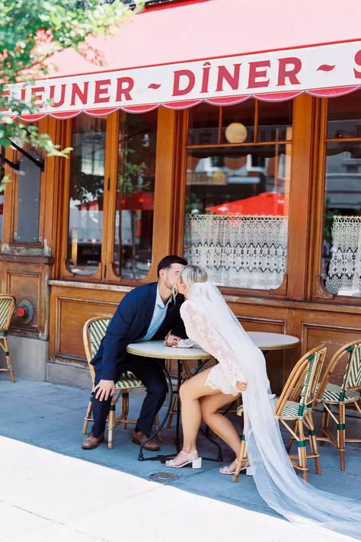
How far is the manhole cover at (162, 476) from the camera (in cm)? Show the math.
Edges: (149, 475), (178, 478)
True span ≈ 19.3 cm
Span in pixels = √((178 − 149)² + (478 − 475)²) = 29 px
Focal length ≈ 710 px
Distance = focal length × true span ÷ span in pixels = 710 × 19.3 ÷ 29 = 472.5 cm
